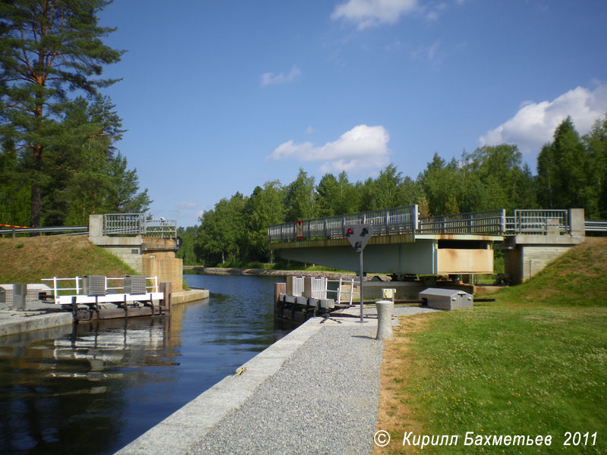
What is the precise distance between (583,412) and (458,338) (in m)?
5.28

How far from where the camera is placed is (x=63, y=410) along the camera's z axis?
948 centimetres

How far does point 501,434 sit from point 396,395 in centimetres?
189

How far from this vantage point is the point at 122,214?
3234 cm

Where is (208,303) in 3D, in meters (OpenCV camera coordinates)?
(-7.08, 5.67, 35.09)

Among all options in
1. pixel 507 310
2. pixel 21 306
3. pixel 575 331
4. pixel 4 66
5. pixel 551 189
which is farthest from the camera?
pixel 551 189

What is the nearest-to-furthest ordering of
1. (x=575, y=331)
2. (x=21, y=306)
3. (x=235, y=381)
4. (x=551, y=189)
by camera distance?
1. (x=235, y=381)
2. (x=575, y=331)
3. (x=21, y=306)
4. (x=551, y=189)

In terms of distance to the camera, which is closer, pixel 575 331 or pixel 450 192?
pixel 575 331

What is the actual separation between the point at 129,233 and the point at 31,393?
74.4 feet

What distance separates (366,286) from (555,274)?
30.1 feet

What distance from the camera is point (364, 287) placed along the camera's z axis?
25.5 metres

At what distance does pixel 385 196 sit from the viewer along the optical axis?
255 feet

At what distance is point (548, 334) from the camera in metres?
12.2

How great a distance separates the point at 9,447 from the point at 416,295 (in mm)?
21681

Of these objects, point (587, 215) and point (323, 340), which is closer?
point (323, 340)

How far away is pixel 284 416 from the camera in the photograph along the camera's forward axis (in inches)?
264

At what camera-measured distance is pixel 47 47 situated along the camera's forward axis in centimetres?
3650

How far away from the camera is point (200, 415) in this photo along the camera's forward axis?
6727mm

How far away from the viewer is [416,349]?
440 inches

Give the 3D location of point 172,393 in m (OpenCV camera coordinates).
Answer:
(-3.05, 3.87, 11.01)

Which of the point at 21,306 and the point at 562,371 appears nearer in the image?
the point at 562,371

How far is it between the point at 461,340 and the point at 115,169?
67.0 metres

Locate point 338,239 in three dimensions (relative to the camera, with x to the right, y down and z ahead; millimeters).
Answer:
(1942, 661, 26547)
